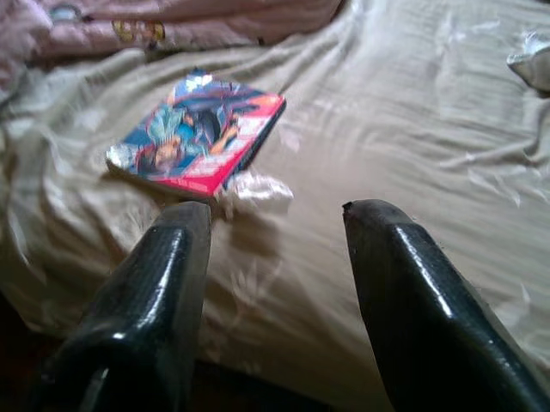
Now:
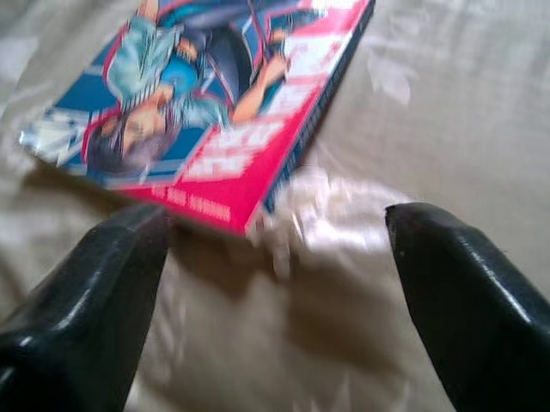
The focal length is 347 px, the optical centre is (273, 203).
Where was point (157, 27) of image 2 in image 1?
[173, 108]
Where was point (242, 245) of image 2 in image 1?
[212, 205]
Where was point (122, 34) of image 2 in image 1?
[155, 111]
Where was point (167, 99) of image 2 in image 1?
[177, 142]
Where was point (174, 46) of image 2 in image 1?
[182, 118]
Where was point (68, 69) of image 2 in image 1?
[123, 126]
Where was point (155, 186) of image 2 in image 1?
[172, 179]
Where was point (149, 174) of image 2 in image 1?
[169, 174]
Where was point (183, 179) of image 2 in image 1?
[186, 176]
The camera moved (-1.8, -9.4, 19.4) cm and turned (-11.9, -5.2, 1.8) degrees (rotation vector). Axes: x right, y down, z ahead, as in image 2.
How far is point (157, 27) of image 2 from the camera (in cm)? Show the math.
In image 1: (173, 108)
Lens distortion: small
Corrected for the turn = (173, 108) rotated by (11.9, 5.2, -1.8) degrees = (195, 31)
Parallax in x = 195 - 157 = 38 px
Pixels from centre = 195 - 273 = -78 px
Depth = (focal length · move right - pixels from centre · move ahead) / parallax = (347 · (-1.8) - (-78) · 19.4) / 38 = (-624.6 - (-1513.2)) / 38 = 888.6 / 38 = 23.4 cm
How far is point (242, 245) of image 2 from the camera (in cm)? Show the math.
In image 1: (212, 205)
Lens distortion: small
Corrected for the turn = (212, 205) rotated by (11.9, 5.2, -1.8) degrees = (242, 134)
Parallax in y = 134 - 245 = -111 px
Pixels from centre = 134 - 203 = -69 px
Depth = (focal length · move down - pixels from centre · move ahead) / parallax = (347 · (-9.4) - (-69) · 19.4) / (-111) = (-3261.8 - (-1338.6)) / (-111) = -1923.2 / (-111) = 17.3 cm
